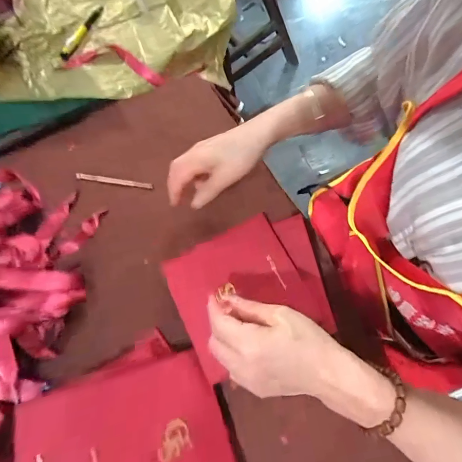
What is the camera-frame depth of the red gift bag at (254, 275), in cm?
36.8
